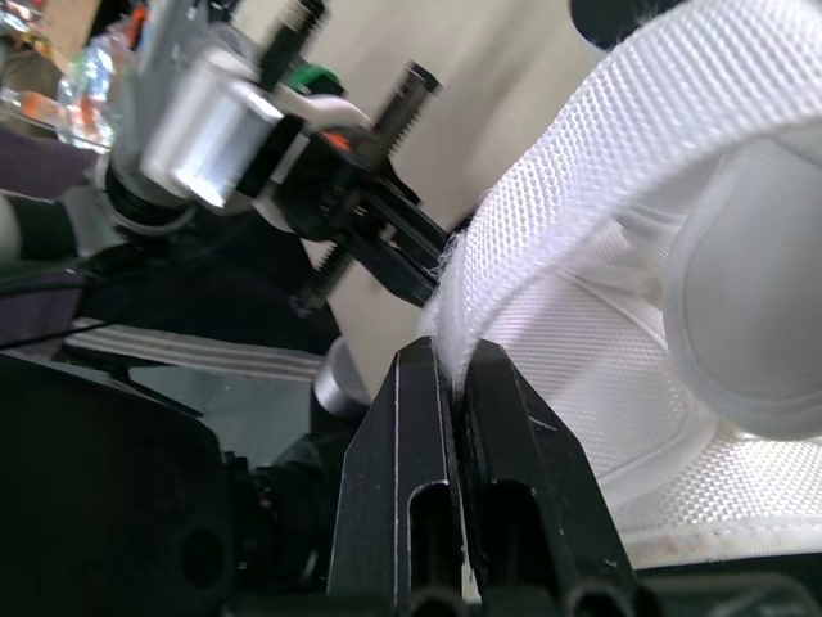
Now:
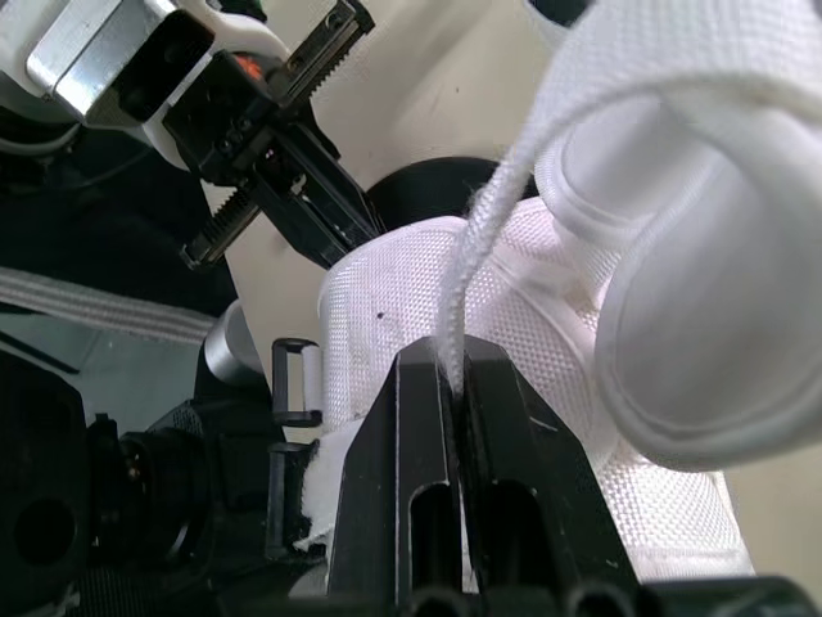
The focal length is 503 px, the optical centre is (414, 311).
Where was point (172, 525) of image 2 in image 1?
[303, 550]
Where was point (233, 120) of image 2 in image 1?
[326, 187]
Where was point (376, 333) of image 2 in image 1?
hidden
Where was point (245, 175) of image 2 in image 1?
[340, 231]
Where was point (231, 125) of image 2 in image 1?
[326, 191]
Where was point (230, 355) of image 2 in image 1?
[338, 390]
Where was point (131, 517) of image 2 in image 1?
[268, 544]
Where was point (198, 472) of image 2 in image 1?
[320, 501]
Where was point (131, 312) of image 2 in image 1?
[246, 358]
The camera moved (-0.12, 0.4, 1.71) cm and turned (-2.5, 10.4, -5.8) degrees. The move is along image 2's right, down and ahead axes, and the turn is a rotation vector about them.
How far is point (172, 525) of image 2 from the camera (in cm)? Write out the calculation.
Match in image 1: (303, 550)
Lens distortion: small
With the camera's turn undone = (303, 550) rotated by (2.5, -10.4, 5.8) degrees = (181, 520)
Disparity in x = 181 - 172 = 9 px, too small to triangulate
Depth by eye: about 30.5 cm
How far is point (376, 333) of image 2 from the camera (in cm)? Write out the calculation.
Match in image 1: hidden, so can't triangulate
Depth by eye: about 13.1 cm
